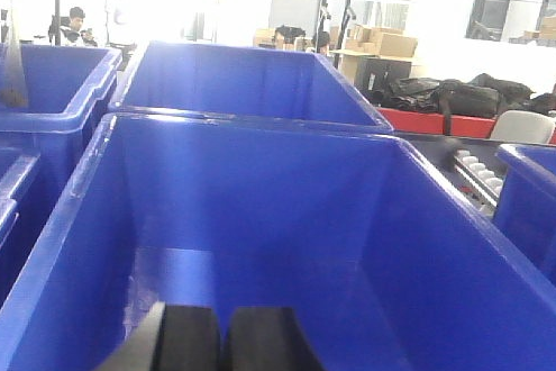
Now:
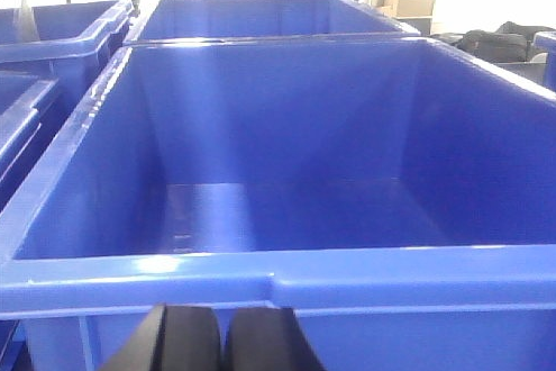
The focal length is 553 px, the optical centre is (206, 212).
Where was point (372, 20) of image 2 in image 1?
[350, 102]
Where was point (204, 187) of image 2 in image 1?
[174, 252]
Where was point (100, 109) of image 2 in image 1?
[79, 208]
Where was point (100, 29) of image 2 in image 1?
[87, 100]
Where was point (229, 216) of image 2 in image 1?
[195, 291]
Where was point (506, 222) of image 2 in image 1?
[451, 346]
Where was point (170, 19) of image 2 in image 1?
[157, 63]
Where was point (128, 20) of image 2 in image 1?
[115, 79]
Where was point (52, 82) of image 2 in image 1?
[33, 160]
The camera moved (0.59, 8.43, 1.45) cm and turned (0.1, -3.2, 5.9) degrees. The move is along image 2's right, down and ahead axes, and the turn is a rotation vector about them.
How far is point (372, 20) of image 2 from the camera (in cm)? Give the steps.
Match in image 1: (350, 102)
Lens distortion: small
With the camera's turn undone = (350, 102) rotated by (-0.1, 3.2, -5.9) degrees = (371, 85)
Shift in y = 85 - 20 = 65 px
Pixels from centre = 85 - 212 = -127 px
Depth = (focal length · move down - pixels from centre · move ahead) / shift = (553 · 8.43 - (-127) · 1.45) / 65 = (4661.79 - (-184.15)) / 65 = 4845.94 / 65 = 74.6 cm
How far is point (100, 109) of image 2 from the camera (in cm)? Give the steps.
Match in image 1: (79, 208)
Lens distortion: small
With the camera's turn undone = (79, 208) rotated by (-0.1, 3.2, -5.9) degrees = (111, 220)
Shift in y = 220 - 109 = 111 px
Pixels from centre = 220 - 212 = 8 px
Depth = (focal length · move down - pixels from centre · move ahead) / shift = (553 · 8.43 - 8 · 1.45) / 111 = (4661.79 - 11.6) / 111 = 4650.19 / 111 = 41.9 cm
